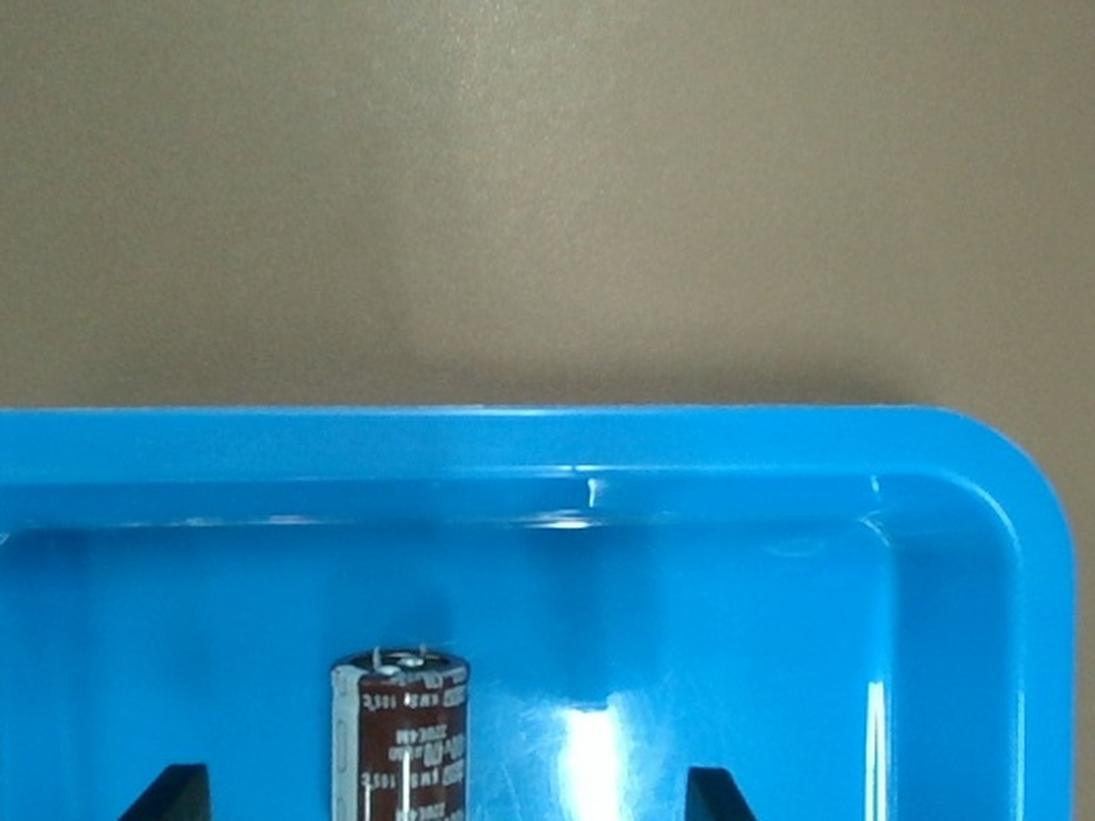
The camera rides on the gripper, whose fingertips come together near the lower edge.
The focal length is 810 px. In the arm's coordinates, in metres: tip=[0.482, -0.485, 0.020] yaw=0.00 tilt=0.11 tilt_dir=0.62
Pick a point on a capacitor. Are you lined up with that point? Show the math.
Capacitor: at (399, 772)
Going straight down, the gripper lands at: (448, 808)
Error right in the picture ~ -0.009 m
Error up in the picture ~ 0.009 m
Picture right, in the arm's axes = (cos(yaw), sin(yaw)) = (cos(0.00), sin(0.00)) = (1.000, 0.000)
Picture up, in the arm's axes = (-sin(yaw), cos(yaw)) = (0.000, 1.000)
Move = error right * picture right + error up * picture up = -0.009 * (1.000, 0.000) + 0.009 * (0.000, 1.000) = (-0.009, 0.009) m
Goal = tip + move = (0.482, -0.485) + (-0.009, 0.009) = (0.473, -0.476) m
Distance to move = sqrt((-0.009)**2 + 0.009**2) = 0.013 m
Lined up (within 0.02 m)? 0.013 < 0.02, so yes
